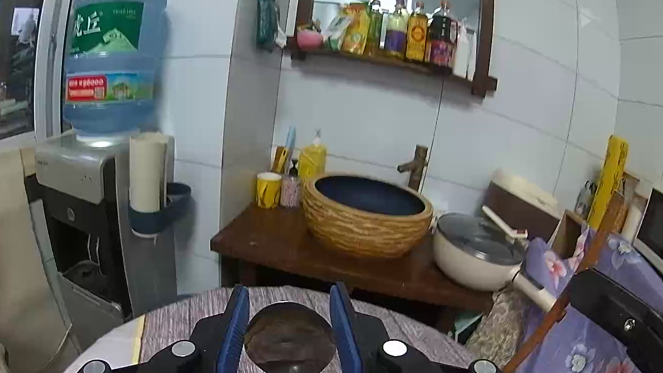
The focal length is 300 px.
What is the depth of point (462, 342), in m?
0.713
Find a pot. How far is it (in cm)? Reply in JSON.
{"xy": [472, 252], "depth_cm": 63.5}
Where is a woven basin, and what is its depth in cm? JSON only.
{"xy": [353, 214], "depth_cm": 71.0}
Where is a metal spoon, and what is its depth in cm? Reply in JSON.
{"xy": [287, 339], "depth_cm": 10.7}
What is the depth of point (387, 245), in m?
0.726
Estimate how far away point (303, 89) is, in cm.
104.0
